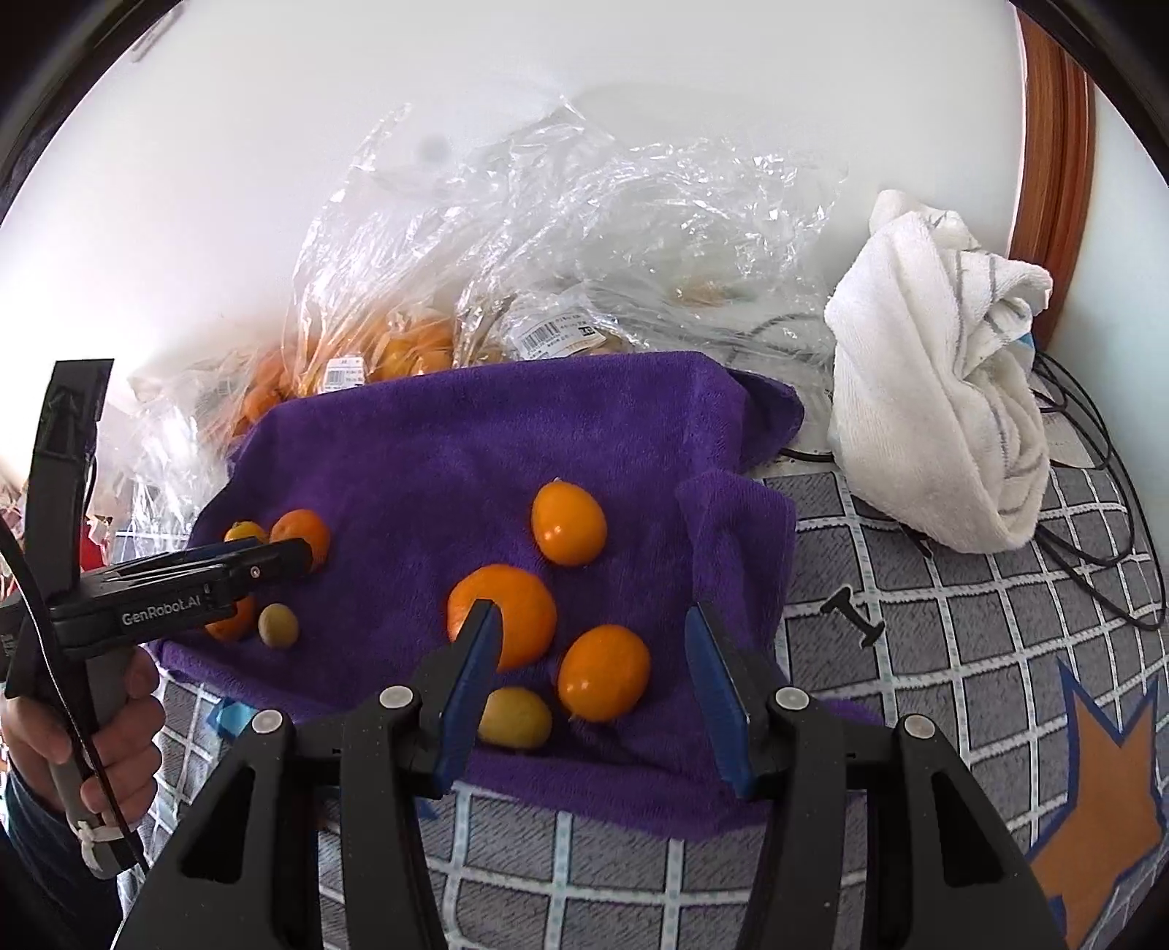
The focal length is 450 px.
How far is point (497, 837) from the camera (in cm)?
13.9
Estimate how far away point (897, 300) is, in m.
0.17
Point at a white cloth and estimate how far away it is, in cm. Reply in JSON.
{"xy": [939, 440], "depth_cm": 14.4}
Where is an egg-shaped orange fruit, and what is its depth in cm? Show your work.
Position in the image: (570, 529)
Edge pixels: (554, 480), (582, 564)
Apparent size = √((582 - 554)² + (564 - 480)²) = 89 px
True size ≈ 3.9 cm
Distance from the camera = focal length × true size / apparent size = 450 × 3.9 / 89 = 19.7 cm
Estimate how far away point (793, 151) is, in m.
0.25
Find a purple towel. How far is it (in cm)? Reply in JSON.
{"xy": [424, 476], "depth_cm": 25.4}
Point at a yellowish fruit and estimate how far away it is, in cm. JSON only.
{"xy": [517, 720], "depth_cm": 14.5}
